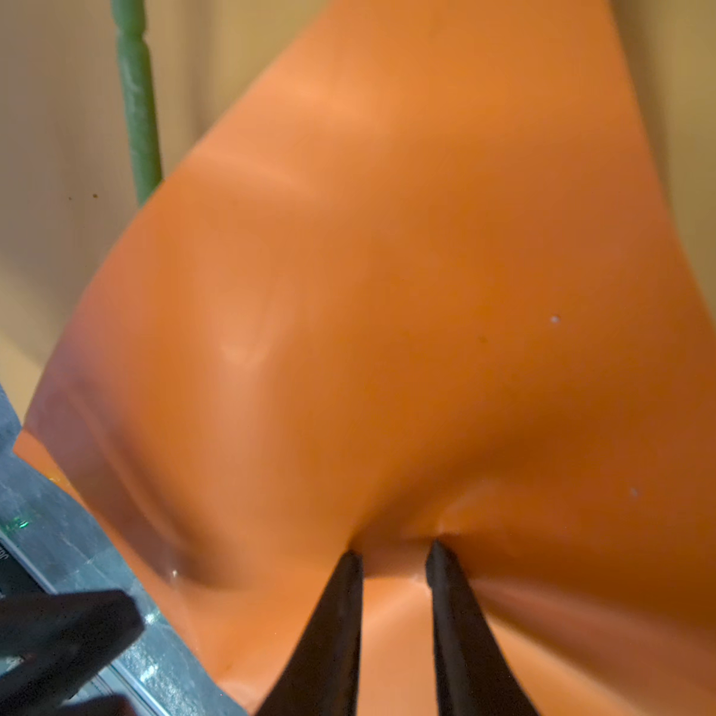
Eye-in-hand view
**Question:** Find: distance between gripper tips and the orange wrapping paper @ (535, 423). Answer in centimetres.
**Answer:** approximately 5.1 centimetres

